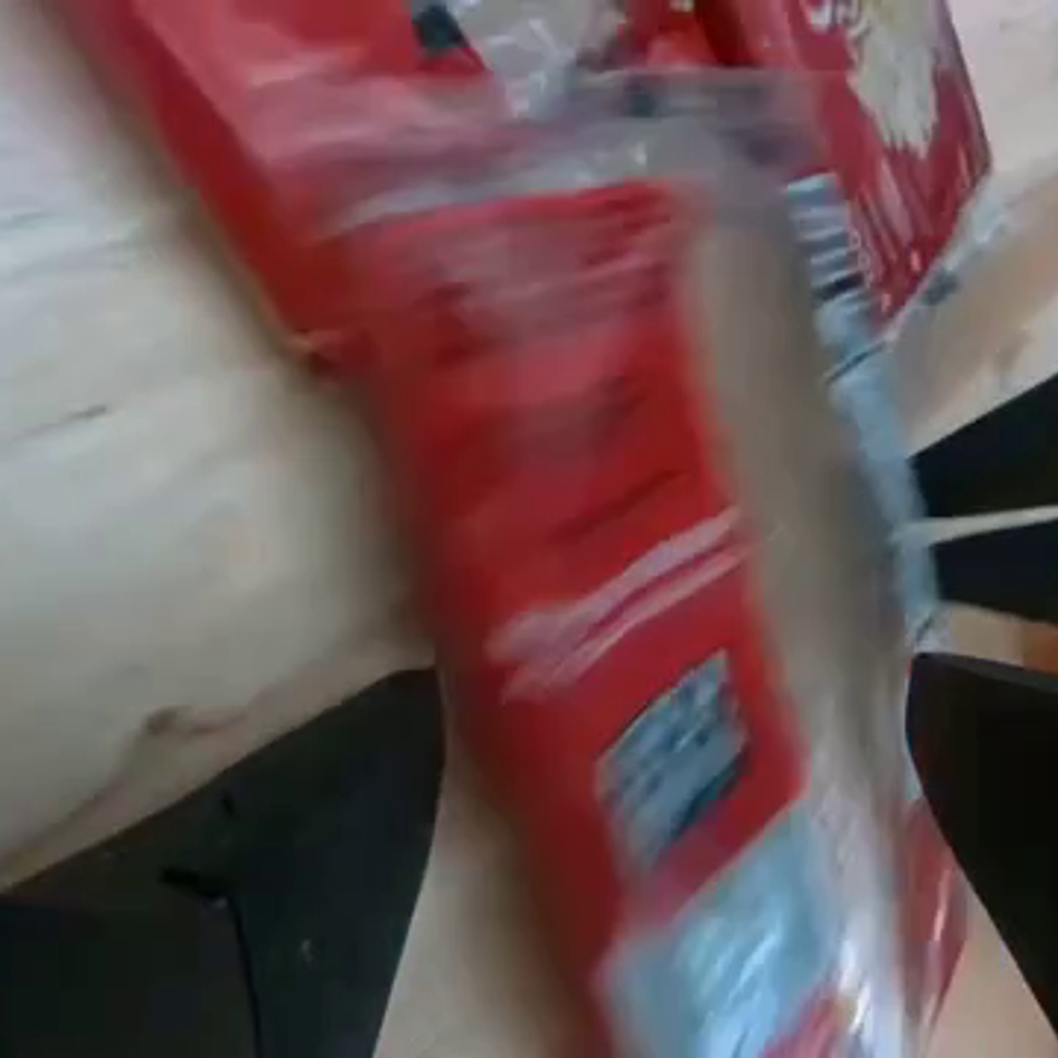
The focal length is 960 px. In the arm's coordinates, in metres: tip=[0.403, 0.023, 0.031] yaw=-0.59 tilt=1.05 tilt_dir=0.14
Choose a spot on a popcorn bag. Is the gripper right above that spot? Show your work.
Popcorn bag: pixel (650, 592)
Going straight down, the gripper lands at: (574, 711)
Gap right in the picture ≈ 0.011 m
Gap up in the picture ≈ 0.017 m
Picture right, in the arm's axes = (cos(yaw), sin(yaw)) = (cos(-0.59), sin(-0.59)) = (0.831, -0.556)
Picture up, in the arm's axes = (-sin(yaw), cos(yaw)) = (0.556, 0.831)
Move = gap right × picture right + gap up × picture up = 0.011 × (0.831, -0.556) + 0.017 × (0.556, 0.831) = (0.019, 0.008) m
New position = tip + move = (0.403, 0.023) + (0.019, 0.008) = (0.422, 0.031) m
Distance to move = √(0.019² + 0.008²) = 0.021 m
Lined up (within 0.02 m)? 0.021 ≥ 0.02, so no
